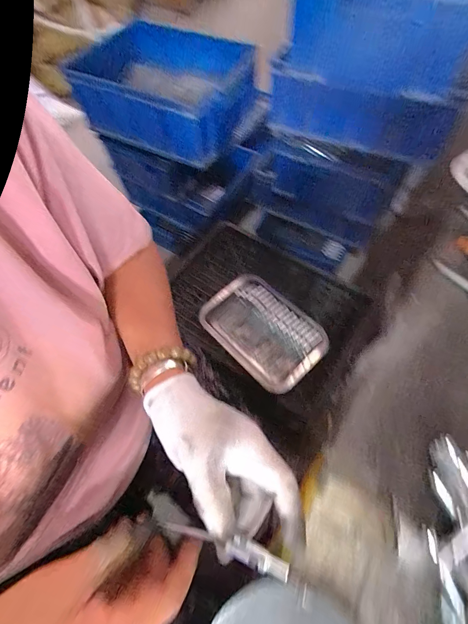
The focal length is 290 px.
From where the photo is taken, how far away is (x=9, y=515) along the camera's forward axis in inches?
9.08

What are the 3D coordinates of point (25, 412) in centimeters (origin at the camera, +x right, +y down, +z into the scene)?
(-15.4, 7.4, 21.7)

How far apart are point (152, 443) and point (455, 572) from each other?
31.4 centimetres

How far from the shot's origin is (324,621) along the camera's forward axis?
21.3cm

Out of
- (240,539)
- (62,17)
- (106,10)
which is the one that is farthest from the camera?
(106,10)

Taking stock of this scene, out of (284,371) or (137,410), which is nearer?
(137,410)

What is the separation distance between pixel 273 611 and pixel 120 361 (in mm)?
246

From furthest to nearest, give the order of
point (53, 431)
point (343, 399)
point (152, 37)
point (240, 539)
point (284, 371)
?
point (152, 37) → point (284, 371) → point (343, 399) → point (53, 431) → point (240, 539)

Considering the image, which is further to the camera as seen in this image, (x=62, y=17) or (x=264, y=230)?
(x=62, y=17)

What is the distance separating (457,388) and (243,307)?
0.462 meters

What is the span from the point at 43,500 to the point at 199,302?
1.680 ft

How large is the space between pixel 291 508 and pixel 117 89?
0.863 metres

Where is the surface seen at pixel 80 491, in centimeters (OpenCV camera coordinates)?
(-16.5, 19.3, 31.7)

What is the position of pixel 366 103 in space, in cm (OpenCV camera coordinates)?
(27.4, -43.2, 61.1)

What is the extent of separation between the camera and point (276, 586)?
0.720 feet

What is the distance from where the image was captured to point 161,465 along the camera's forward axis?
38.4 centimetres

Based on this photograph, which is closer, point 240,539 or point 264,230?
point 240,539

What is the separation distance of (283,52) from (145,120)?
343mm

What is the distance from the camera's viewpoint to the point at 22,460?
22.5 cm

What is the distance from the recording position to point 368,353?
0.971 feet

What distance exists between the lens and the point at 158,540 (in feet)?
0.810

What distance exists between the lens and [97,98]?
0.716 m

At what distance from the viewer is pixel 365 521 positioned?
0.805ft
